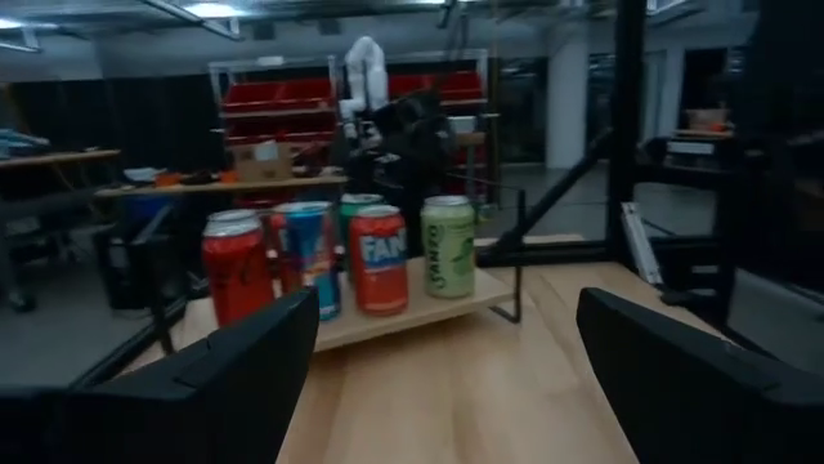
- Teleop check — nudging the hand 30 inches forward, would it still be short of the green can at (x=447, y=214)? Answer yes or no.
- No.
- pointing line of jaws within 2 inches of the green can at (x=447, y=214)
Answer yes or no.
- No.
